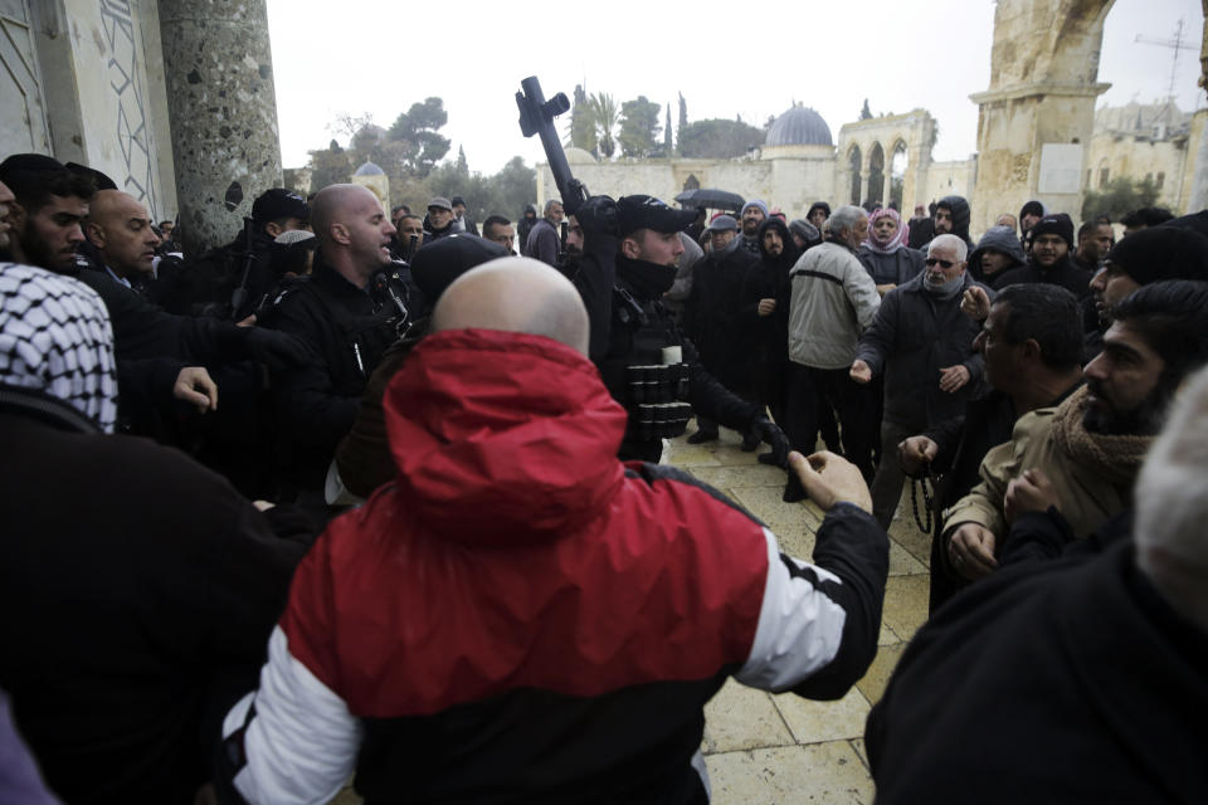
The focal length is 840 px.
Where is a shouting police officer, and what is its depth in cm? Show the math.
Location: (334, 328)
Edge pixels: (303, 505), (359, 185)
Size in pixels = sqrt((359 - 303)**2 + (505 - 185)**2) = 325 px
Physical size ~ 97.7 cm
Distance = focal length * physical size / size in pixels = 840 * 97.7 / 325 = 252.5 cm
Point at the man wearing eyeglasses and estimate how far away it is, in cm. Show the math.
Location: (921, 359)
Edge pixels: (881, 525), (951, 235)
Size in pixels = sqrt((951 - 881)**2 + (525 - 235)**2) = 298 px
Physical size ~ 128.7 cm
Distance = focal length * physical size / size in pixels = 840 * 128.7 / 298 = 362.8 cm
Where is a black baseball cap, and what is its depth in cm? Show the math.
Location: (651, 215)
Edge pixels: (617, 211), (695, 219)
Size in pixels = sqrt((695 - 617)**2 + (219 - 211)**2) = 78 px
Physical size ~ 26.3 cm
Distance = focal length * physical size / size in pixels = 840 * 26.3 / 78 = 283.2 cm
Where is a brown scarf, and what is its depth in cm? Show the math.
Location: (1097, 444)
Edge pixels: (1056, 413), (1139, 472)
Size in pixels = sqrt((1139 - 1056)**2 + (472 - 413)**2) = 102 px
Physical size ~ 21.1 cm
Distance = focal length * physical size / size in pixels = 840 * 21.1 / 102 = 173.8 cm
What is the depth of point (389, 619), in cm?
122.4
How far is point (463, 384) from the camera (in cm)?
121.0
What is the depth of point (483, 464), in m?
1.160
